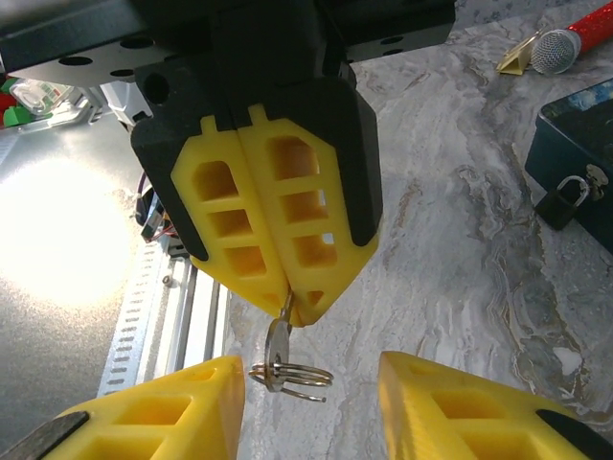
Tell me how much farther the gripper must advance to line up with the blue tin at (575,134). Give it in centimetres. Round it. Number only.
26
From the tips of the fingers, how far forward along the approach axis is the small black padlock at (560,201), in centimetres? Round it. Number only.
25
Is the small black padlock at (560,201) on the left or right of the gripper as seen in the photo?
right
How far left/right must the TCP travel to sit in line with the blue tin at (575,134), in centimetres? Round it.
23 right
